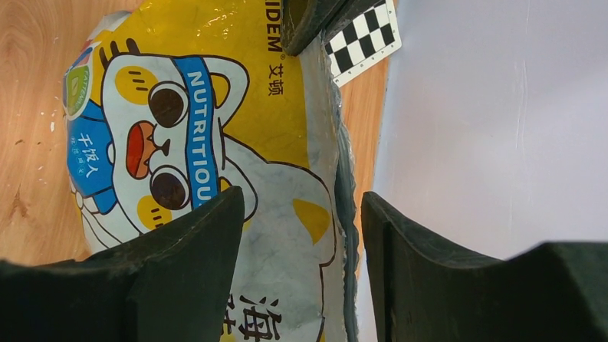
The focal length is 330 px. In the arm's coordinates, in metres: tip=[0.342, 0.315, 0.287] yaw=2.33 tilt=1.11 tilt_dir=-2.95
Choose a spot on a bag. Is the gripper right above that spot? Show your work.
Bag: at (203, 113)
Spot straight below the gripper: (273, 192)
Offset right in the image ~ -0.019 m
Offset up in the image ~ 0.041 m
Image right, in the arm's axes = (cos(yaw), sin(yaw)) = (cos(2.33), sin(2.33)) = (-0.688, 0.725)
Image up, in the arm's axes = (-sin(yaw), cos(yaw)) = (-0.725, -0.688)
Move = offset right * image right + offset up * image up = -0.019 * (-0.688, 0.725) + 0.041 * (-0.725, -0.688) = (-0.017, -0.042) m
New position = tip + move = (0.342, 0.315) + (-0.017, -0.042) = (0.325, 0.273) m
Distance to move = sqrt((-0.017)**2 + (-0.042)**2) = 0.045 m
Lined up (within 0.02 m)? 0.045 >= 0.02, so no
